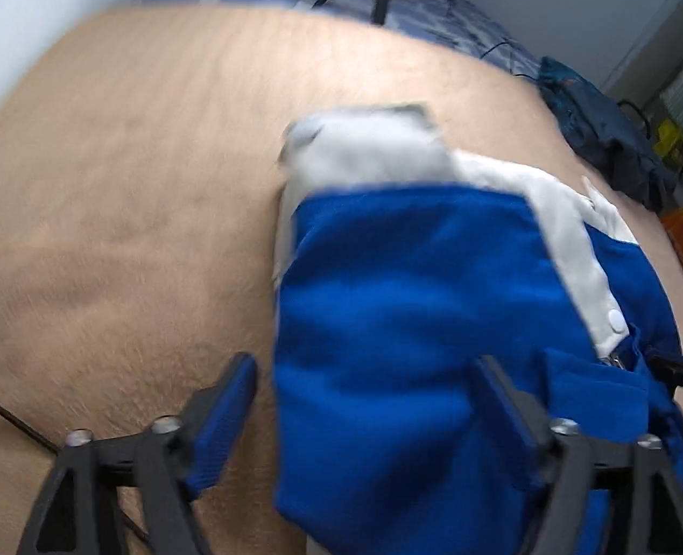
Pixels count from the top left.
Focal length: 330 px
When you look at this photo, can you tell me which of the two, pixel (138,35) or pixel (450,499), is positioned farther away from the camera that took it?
pixel (138,35)
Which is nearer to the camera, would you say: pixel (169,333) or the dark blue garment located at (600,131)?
pixel (169,333)
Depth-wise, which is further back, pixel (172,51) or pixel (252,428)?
pixel (172,51)
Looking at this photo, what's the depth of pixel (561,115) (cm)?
approx. 39.8cm
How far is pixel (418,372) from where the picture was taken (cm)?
approx. 11.0cm
